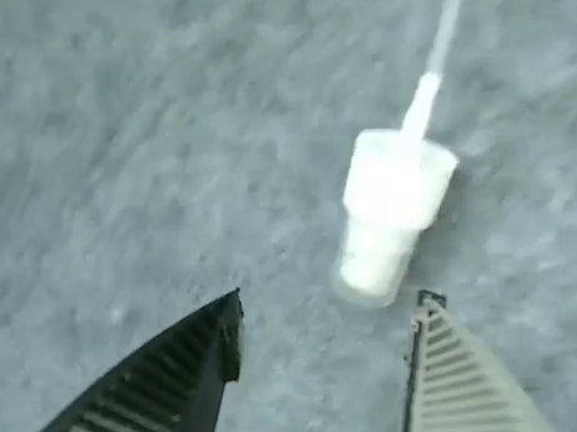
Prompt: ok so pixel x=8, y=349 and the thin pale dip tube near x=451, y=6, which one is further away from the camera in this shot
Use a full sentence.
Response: Out of pixel x=8, y=349 and the thin pale dip tube near x=451, y=6, the one further from the camera is pixel x=8, y=349.

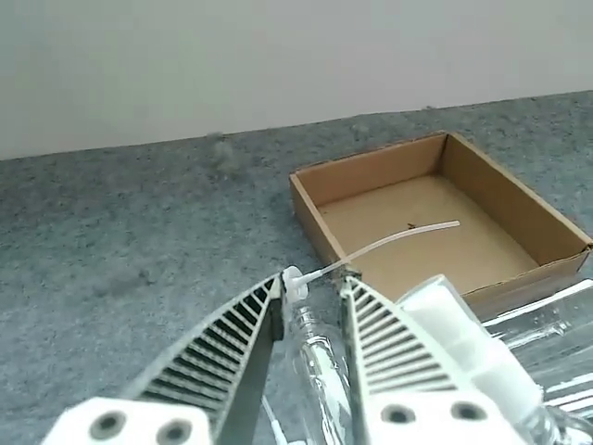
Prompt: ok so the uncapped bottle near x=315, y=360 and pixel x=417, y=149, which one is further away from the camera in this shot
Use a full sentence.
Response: Out of the uncapped bottle near x=315, y=360 and pixel x=417, y=149, the one further from the camera is pixel x=417, y=149.

